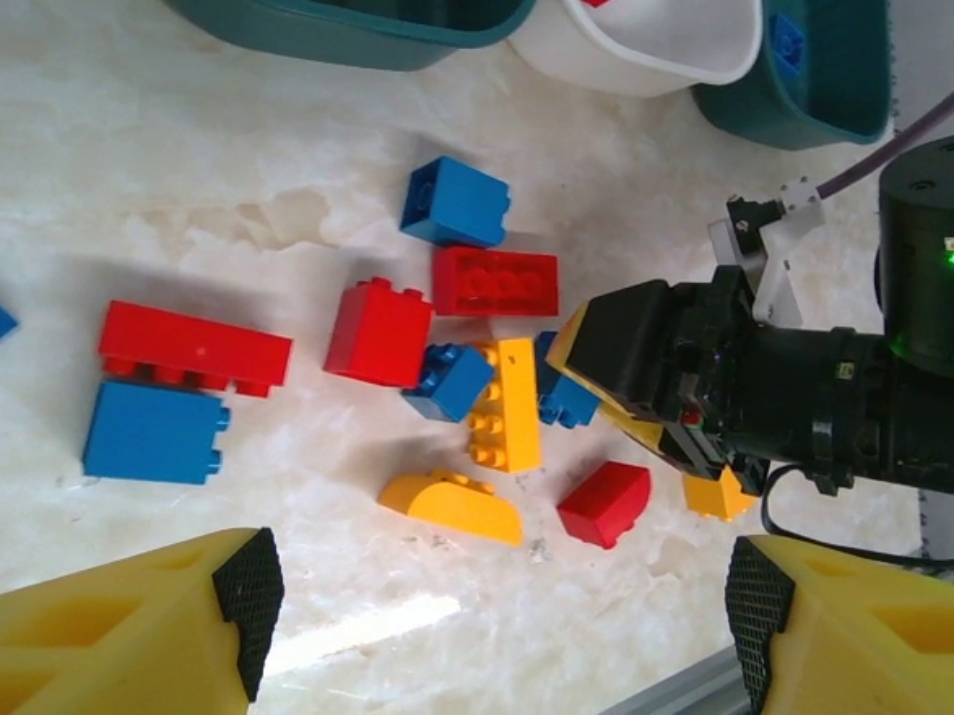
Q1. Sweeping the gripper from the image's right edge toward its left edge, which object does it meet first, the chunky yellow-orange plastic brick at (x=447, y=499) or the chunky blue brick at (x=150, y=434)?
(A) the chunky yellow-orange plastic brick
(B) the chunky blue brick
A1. A

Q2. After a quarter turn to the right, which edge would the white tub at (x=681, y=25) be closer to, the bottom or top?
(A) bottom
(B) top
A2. A

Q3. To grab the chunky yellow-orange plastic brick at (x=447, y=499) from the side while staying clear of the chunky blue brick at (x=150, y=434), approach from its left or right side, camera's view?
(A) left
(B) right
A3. B

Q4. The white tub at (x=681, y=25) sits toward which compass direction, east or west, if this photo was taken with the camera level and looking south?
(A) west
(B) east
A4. A

